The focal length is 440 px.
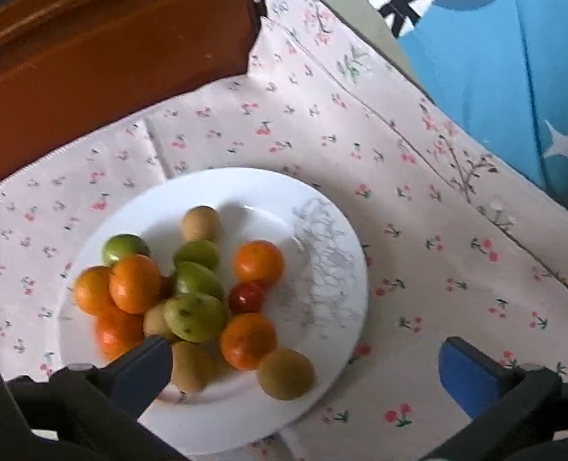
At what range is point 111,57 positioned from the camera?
1.209 feet

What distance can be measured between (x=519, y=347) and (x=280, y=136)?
24.9cm

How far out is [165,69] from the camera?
0.402 m

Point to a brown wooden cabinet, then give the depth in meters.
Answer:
[59,73], 0.355 meters

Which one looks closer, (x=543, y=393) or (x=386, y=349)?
(x=543, y=393)

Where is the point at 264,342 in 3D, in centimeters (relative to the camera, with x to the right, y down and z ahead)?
(-1.0, 5.8, 22.6)

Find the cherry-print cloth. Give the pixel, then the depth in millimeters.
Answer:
(491, 266), 237 millimeters

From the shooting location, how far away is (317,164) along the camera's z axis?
1.127ft

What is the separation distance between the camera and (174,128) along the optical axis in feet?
1.302

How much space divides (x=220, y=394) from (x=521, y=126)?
0.206m

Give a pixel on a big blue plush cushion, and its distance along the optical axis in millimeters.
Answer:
(491, 13), 160 millimeters

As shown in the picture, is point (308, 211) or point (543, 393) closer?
point (543, 393)

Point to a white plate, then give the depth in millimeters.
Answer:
(328, 253), 273 millimeters

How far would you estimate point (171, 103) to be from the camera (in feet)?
1.366

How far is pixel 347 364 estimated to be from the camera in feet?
0.770

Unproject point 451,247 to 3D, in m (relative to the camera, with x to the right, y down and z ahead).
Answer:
(0.103, 0.010, 0.263)

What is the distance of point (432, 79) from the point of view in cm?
21.5

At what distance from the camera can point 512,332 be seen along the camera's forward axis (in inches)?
8.85

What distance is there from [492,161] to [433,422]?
137 millimetres

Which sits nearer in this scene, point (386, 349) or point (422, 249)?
point (386, 349)

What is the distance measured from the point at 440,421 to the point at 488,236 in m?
0.105
